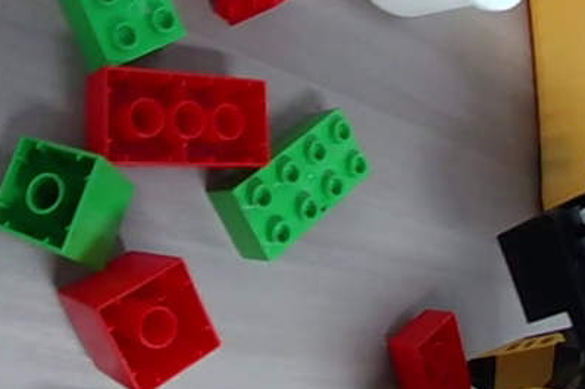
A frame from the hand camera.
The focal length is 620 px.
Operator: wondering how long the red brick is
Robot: It's about 6.7 centimeters long.
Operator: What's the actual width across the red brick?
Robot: 3.3 centimeters
